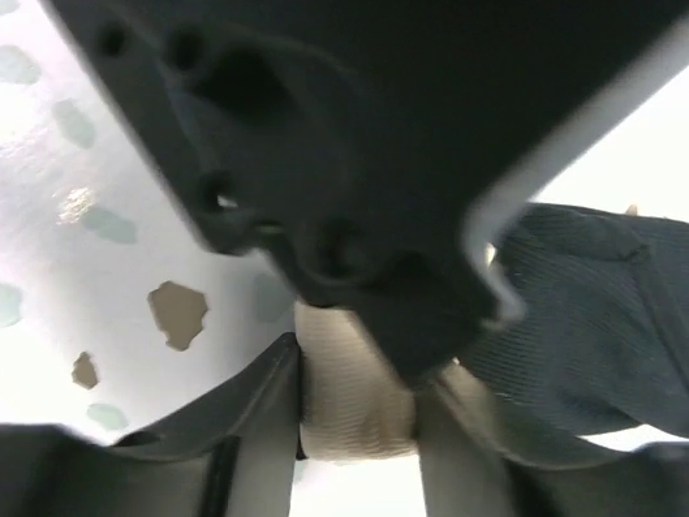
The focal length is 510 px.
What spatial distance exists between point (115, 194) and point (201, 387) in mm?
58

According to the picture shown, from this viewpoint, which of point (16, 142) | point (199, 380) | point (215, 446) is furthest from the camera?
point (199, 380)

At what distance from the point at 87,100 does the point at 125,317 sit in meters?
0.055

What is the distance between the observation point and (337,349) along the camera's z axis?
13.0 centimetres

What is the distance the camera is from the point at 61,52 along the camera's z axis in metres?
0.120

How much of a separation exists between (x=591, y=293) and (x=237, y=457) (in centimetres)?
13.4

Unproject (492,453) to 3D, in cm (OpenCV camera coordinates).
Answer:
(1.9, 2.5, 6.5)

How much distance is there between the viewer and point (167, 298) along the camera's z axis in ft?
0.456

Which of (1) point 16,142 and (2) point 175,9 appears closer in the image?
(2) point 175,9

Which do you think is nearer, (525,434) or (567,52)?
(567,52)

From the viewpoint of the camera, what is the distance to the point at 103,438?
14.3 centimetres

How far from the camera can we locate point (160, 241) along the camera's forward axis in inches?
5.32

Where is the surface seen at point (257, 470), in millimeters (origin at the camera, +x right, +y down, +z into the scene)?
(-14, 34, 82)

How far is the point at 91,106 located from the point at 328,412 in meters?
0.095

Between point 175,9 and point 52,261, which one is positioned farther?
point 52,261

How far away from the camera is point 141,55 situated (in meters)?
0.049

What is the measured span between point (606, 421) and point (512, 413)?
0.114 metres

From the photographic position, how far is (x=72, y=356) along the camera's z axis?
0.135m

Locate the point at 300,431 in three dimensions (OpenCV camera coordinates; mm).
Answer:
(-12, 46, 135)

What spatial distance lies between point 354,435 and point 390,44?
117 millimetres

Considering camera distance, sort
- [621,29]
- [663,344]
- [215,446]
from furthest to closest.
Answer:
[663,344] → [215,446] → [621,29]

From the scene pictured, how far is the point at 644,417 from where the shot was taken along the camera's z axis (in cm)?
17.6

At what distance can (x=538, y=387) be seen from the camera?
6.37 inches
